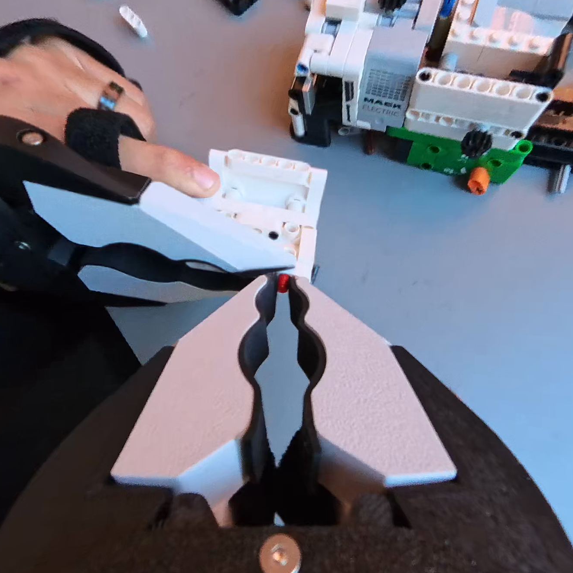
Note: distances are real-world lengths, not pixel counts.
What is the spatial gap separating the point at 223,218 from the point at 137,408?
87mm

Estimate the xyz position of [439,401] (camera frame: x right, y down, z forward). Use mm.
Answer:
(35, 26, 77)

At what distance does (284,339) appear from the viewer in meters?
0.207

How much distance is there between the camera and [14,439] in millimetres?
199

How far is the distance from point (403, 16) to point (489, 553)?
20.3 cm

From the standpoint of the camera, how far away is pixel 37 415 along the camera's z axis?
213 mm

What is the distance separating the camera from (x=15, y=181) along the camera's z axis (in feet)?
0.416

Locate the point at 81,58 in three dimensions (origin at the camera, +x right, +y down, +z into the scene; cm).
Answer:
(-10.0, -10.9, 18.1)

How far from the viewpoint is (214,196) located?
17.4 cm

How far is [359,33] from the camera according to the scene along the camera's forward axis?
172mm

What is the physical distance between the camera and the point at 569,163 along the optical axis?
20.0 cm

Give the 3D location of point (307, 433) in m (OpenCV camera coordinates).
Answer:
(0.004, 0.031, 0.070)

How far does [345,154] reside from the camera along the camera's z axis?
230 mm

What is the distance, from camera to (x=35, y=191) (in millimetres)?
129
